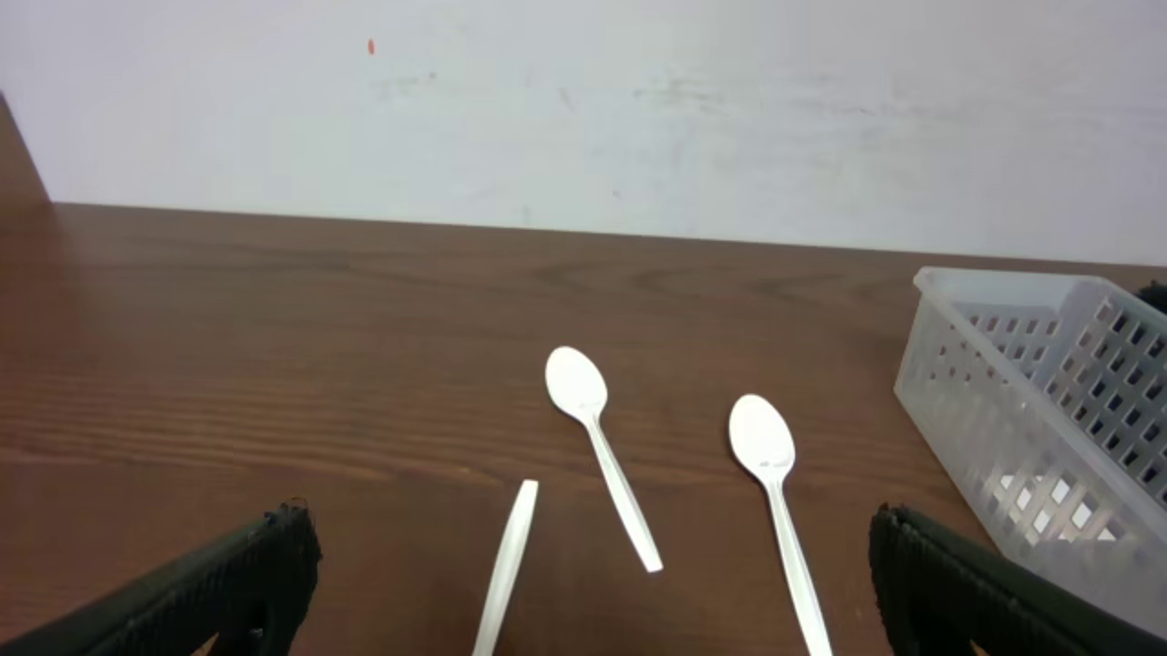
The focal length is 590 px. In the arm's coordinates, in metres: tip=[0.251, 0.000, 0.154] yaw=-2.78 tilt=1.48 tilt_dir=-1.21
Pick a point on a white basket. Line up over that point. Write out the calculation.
White basket: pixel (1031, 392)
Spot straight below the gripper: below the picture
Gap right in the picture ≈ 0.211 m
Gap up in the picture ≈ 0.153 m
Picture right, in the arm's axes = (cos(yaw), sin(yaw)) = (cos(-2.78), sin(-2.78)) = (-0.935, -0.354)
Picture up, in the arm's axes = (-sin(yaw), cos(yaw)) = (0.354, -0.935)
Move = gap right × picture right + gap up × picture up = 0.211 × (-0.935, -0.354) + 0.153 × (0.354, -0.935) = (-0.143, -0.218) m
New position = tip + move = (0.251, 0.000) + (-0.143, -0.218) = (0.108, -0.218) m
Distance to move = √((-0.143)² + (-0.218)²) = 0.261 m
Lined up already (within 0.02 m)? 0.261 ≥ 0.02, so no
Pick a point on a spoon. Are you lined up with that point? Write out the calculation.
Spoon: pixel (759, 434)
Spot straight below the gripper: below the picture
Gap right in the picture ≈ 0.114 m
Gap up in the picture ≈ 0.207 m
Picture right, in the arm's axes = (cos(yaw), sin(yaw)) = (cos(-2.78), sin(-2.78)) = (-0.935, -0.354)
Picture up, in the arm's axes = (-sin(yaw), cos(yaw)) = (0.354, -0.935)
Move = gap right × picture right + gap up × picture up = 0.114 × (-0.935, -0.354) + 0.207 × (0.354, -0.935) = (-0.033, -0.234) m
New position = tip + move = (0.251, 0.000) + (-0.033, -0.234) = (0.218, -0.234) m
Distance to move = √((-0.033)² + (-0.234)²) = 0.236 m
Lined up (within 0.02 m)? 0.236 ≥ 0.02, so no
